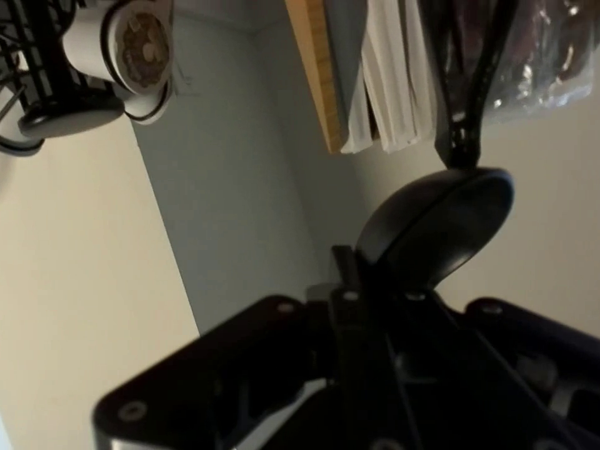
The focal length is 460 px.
measured depth of the spot at (463, 19) - 27.0 centimetres
the spot at (348, 355) camera range - 9.5 centimetres
point-to-point distance the spot at (51, 280)–the spot at (389, 134) - 68.1 centimetres
closer: the spot at (76, 294) or the spot at (76, 124) - The spot at (76, 124)
farther from viewpoint the spot at (51, 280) vs the spot at (389, 134) - The spot at (51, 280)
